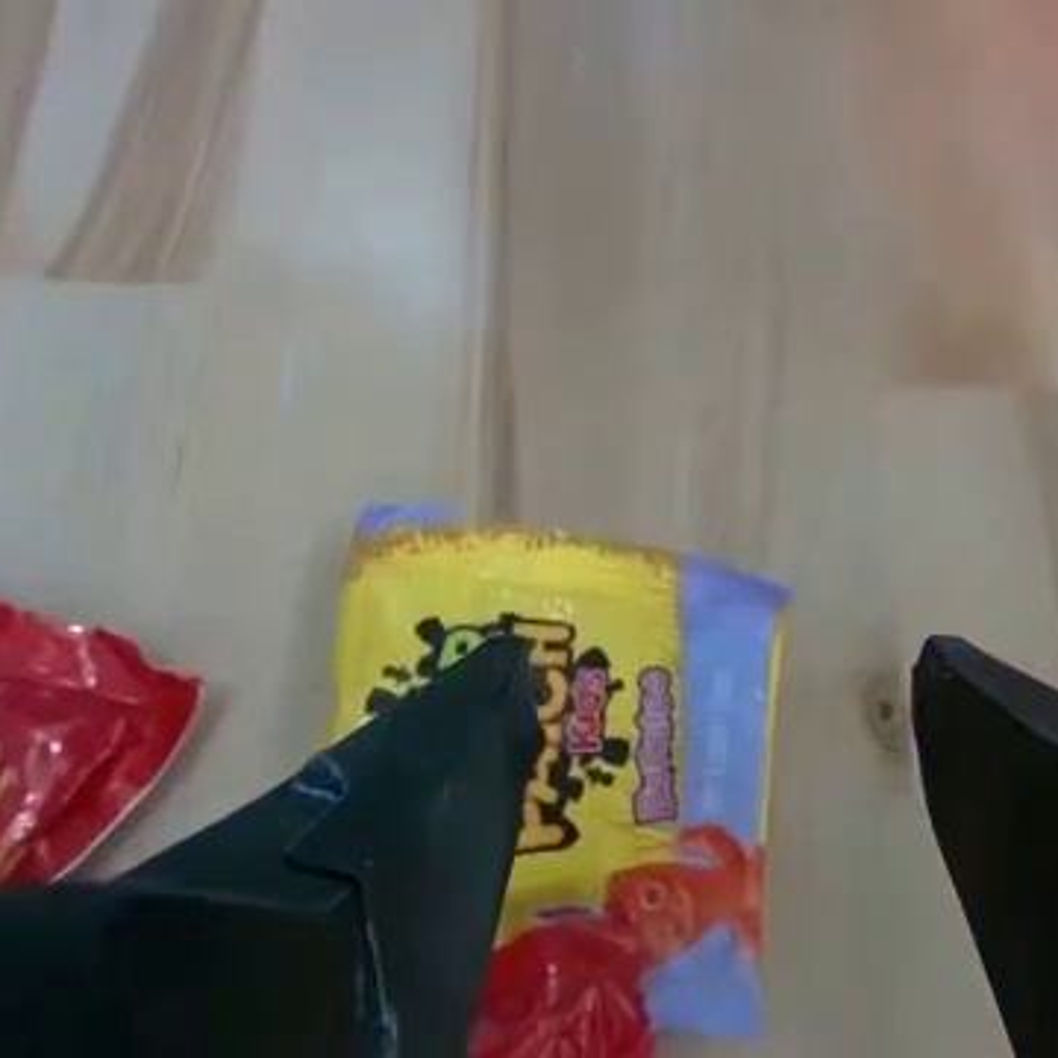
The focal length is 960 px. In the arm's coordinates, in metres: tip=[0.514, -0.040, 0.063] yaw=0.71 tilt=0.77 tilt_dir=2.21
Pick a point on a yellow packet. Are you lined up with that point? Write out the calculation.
Yellow packet: at (568, 747)
Going straight down, the gripper lands at: (689, 763)
Offset right in the picture ≈ -0.020 m
Offset up in the picture ≈ 0.001 m
Picture right, in the arm's axes = (cos(yaw), sin(yaw)) = (cos(0.71), sin(0.71)) = (0.758, 0.652)
Picture up, in the arm's axes = (-sin(yaw), cos(yaw)) = (-0.652, 0.758)
Move = offset right × picture right + offset up × picture up = -0.020 × (0.758, 0.652) + 0.001 × (-0.652, 0.758) = (-0.016, -0.012) m
New position = tip + move = (0.514, -0.040) + (-0.016, -0.012) = (0.498, -0.052) m
Length of the move = √((-0.016)² + (-0.012)²) = 0.02000 m
Lined up (within 0.02 m)? 0.02000 ≥ 0.02, so no
